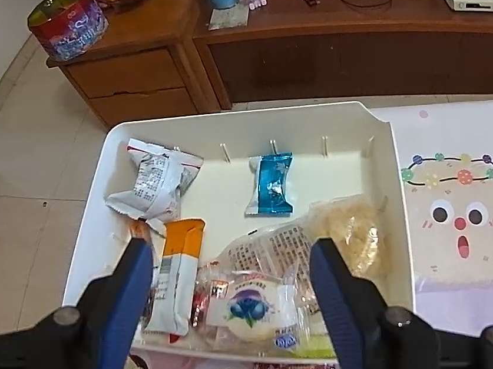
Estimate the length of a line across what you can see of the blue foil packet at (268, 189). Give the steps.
Physical span ~ 7.0 cm
Edges: (267, 154), (269, 214)
Apparent span = sqrt((269 - 267)**2 + (214 - 154)**2) = 60 px
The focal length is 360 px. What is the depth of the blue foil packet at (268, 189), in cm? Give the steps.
Distance from the camera = focal length * physical span / apparent span = 360 * 7.0 / 60 = 42.0 cm
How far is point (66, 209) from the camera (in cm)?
133.5
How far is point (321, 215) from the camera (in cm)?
34.4
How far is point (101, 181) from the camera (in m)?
0.386
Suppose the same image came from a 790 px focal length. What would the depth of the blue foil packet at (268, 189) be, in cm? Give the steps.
Distance from the camera = focal length * physical span / apparent span = 790 * 7.0 / 60 = 92.2 cm
